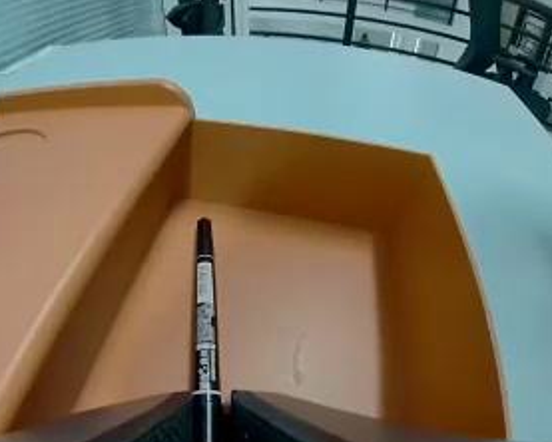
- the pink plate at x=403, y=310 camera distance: Not in the image.
- estimated depth of the black pen at x=204, y=305: 4.9 in.
- pixel x=116, y=309 depth: 4.5 in.
- Euclidean distance the box at x=313, y=317 to pixel x=383, y=371: 1.6 in.
- pixel x=335, y=150 distance from lens: 6.0 in.
